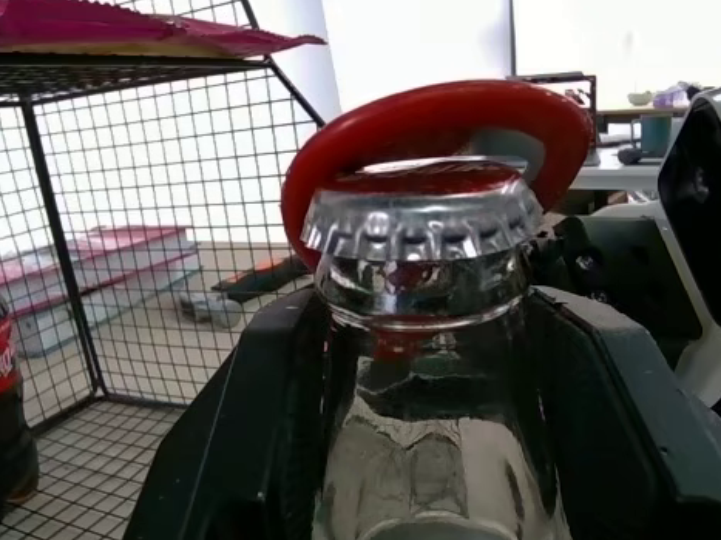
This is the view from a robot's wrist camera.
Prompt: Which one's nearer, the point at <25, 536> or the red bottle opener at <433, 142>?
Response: red bottle opener at <433, 142>

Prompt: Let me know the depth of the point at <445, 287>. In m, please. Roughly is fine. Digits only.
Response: 0.08

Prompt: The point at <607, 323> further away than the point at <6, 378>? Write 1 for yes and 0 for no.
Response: 0

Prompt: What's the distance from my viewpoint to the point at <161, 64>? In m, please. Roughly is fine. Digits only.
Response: 0.24

